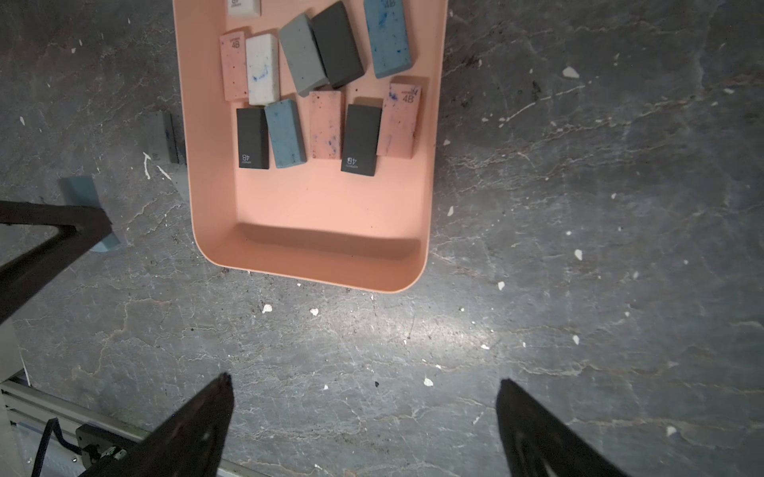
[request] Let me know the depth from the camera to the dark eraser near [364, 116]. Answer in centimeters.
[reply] 19.2 centimeters.
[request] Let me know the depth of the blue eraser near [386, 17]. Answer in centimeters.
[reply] 17.7 centimeters.
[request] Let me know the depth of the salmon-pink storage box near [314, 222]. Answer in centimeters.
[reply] 23.0 centimeters.
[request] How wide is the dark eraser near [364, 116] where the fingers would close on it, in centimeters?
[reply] The dark eraser near [364, 116]: about 2.5 centimeters.
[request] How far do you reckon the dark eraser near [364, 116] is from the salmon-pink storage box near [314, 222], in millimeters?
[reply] About 90 millimeters, straight-line.
